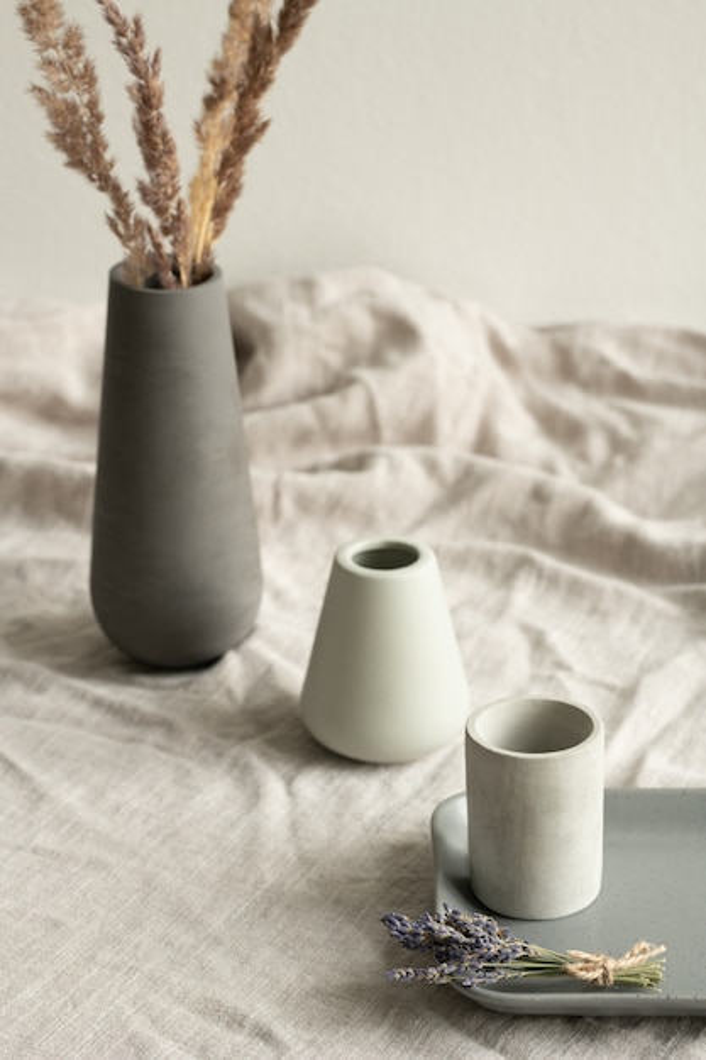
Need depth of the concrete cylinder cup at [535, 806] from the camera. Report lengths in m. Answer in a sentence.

I'd estimate 1.20 metres.

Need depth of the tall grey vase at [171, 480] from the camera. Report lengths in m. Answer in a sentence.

I'd estimate 1.45 metres.

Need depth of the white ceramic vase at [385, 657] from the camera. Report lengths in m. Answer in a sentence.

I'd estimate 1.37 metres.

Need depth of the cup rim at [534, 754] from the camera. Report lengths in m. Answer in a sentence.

I'd estimate 1.21 metres.

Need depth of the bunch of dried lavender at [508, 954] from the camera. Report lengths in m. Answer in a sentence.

I'd estimate 1.16 metres.

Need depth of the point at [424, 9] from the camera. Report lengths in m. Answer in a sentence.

I'd estimate 1.80 metres.

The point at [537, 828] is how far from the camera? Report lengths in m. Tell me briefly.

1.20 metres or so.

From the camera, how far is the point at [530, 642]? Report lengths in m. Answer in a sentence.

I'd estimate 1.55 metres.

